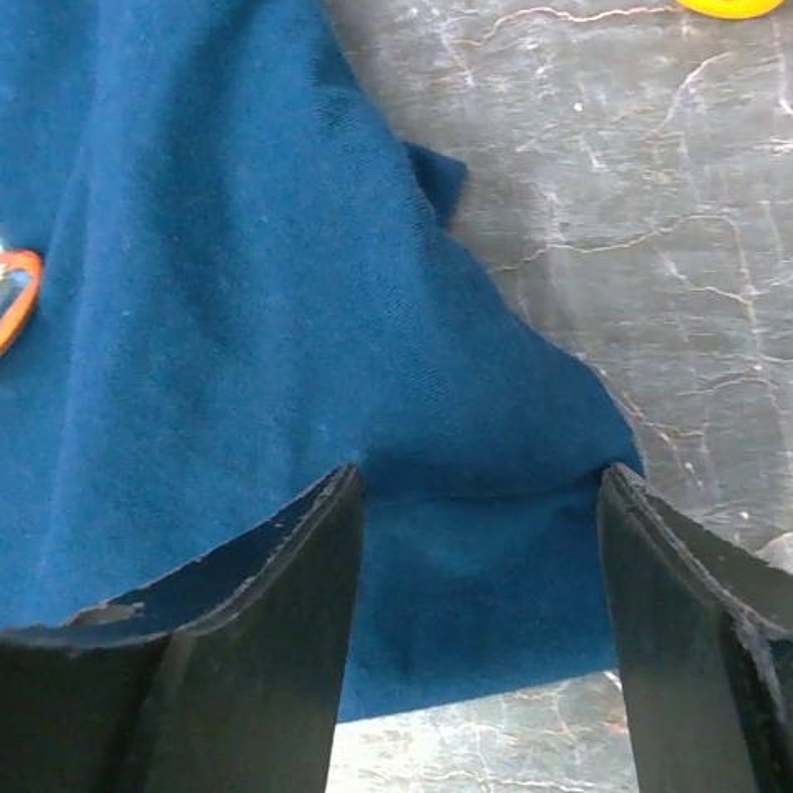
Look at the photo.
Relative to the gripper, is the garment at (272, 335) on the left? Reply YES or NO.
YES.
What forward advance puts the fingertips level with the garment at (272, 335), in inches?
Roughly 1.2 inches.
